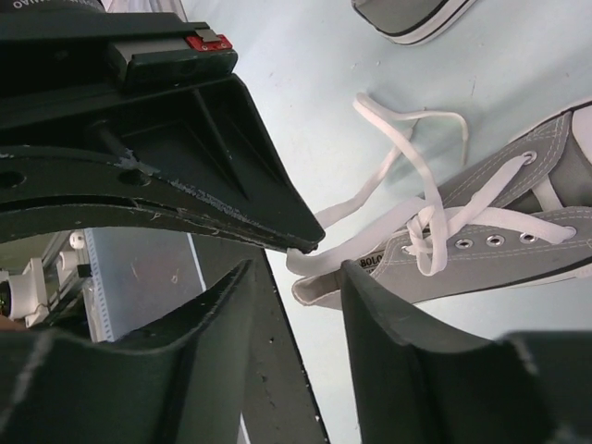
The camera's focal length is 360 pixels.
For the shoe at (408, 22), what's the left/right correction for the gripper?
78 mm to the right
If we only count the gripper's forward direction, how far is the shoe at (408, 22) from the fingertips?
191 mm
